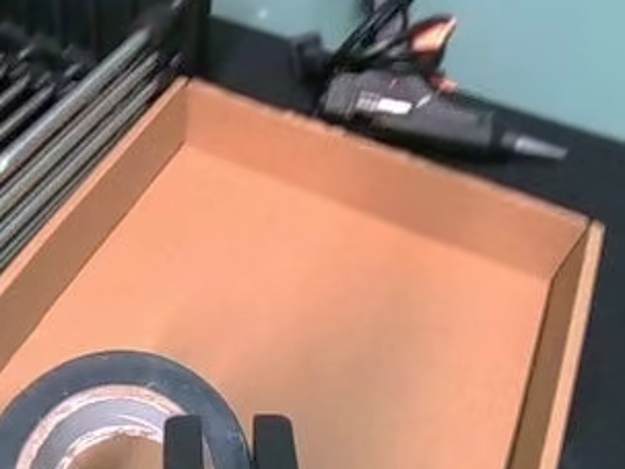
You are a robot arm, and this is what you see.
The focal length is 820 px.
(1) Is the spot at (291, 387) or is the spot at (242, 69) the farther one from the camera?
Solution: The spot at (242, 69) sits farther back.
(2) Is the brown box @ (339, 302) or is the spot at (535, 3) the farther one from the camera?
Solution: The spot at (535, 3) sits farther back.
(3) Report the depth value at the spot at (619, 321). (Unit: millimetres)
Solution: Approximately 376 mm.
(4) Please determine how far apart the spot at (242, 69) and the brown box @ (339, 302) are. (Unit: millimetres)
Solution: Around 175 mm, point to point.
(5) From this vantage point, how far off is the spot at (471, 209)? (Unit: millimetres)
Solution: Roughly 375 mm.
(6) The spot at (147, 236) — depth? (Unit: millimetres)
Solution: Close to 369 mm.
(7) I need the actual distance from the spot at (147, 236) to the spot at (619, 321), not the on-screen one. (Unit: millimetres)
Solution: That's roughly 211 mm.
